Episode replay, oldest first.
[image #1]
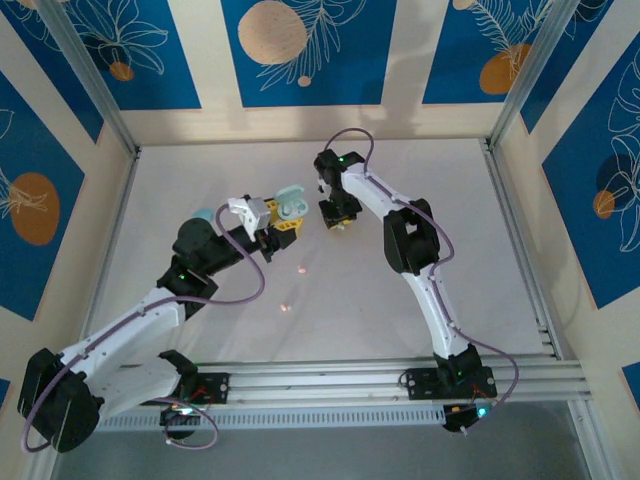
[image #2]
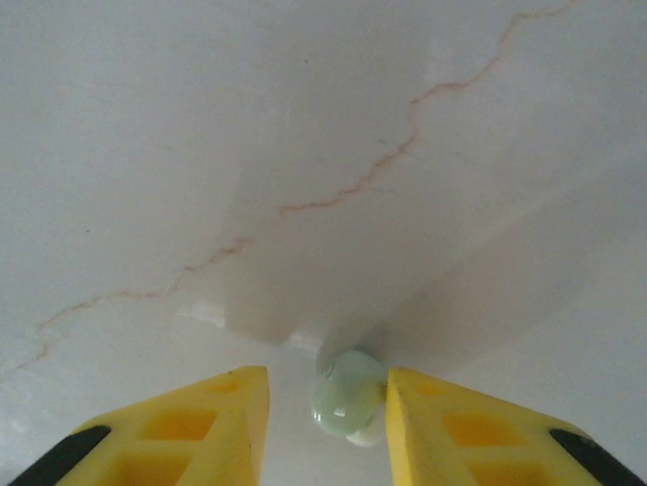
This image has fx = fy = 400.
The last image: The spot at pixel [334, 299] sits 96 millimeters from the camera.
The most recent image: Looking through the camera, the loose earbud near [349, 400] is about 90 millimeters away.
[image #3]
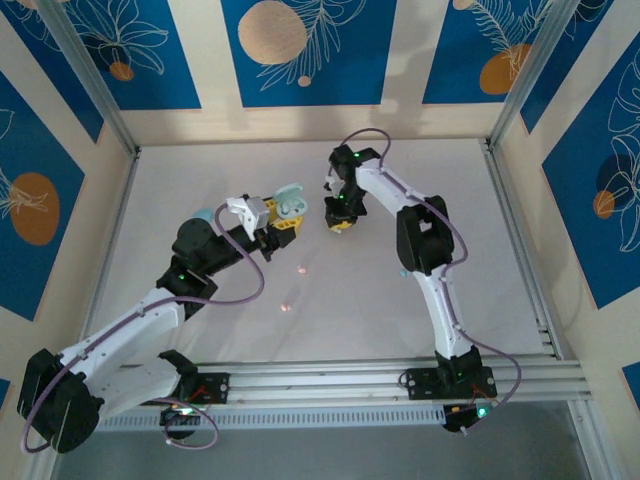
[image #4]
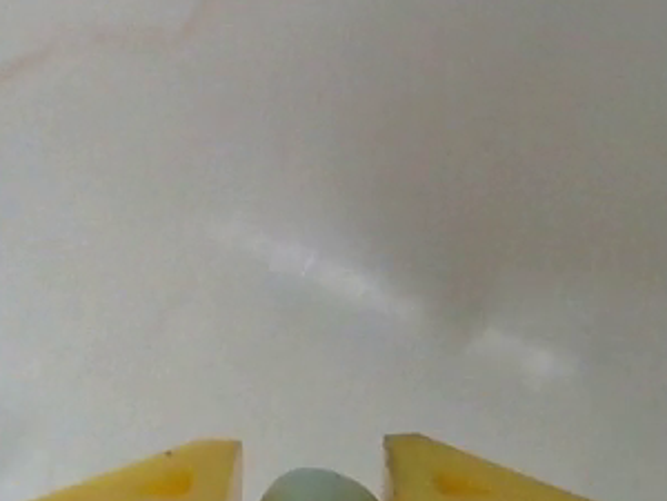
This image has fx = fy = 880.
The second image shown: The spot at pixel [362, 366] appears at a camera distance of 95 millimeters.
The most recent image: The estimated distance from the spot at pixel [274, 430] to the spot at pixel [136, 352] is 23 millimeters.
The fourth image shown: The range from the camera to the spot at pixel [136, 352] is 128 millimeters.
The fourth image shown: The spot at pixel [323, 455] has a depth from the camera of 128 millimeters.
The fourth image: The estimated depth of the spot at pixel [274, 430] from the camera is 128 millimeters.
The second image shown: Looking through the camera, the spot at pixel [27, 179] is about 89 millimeters away.
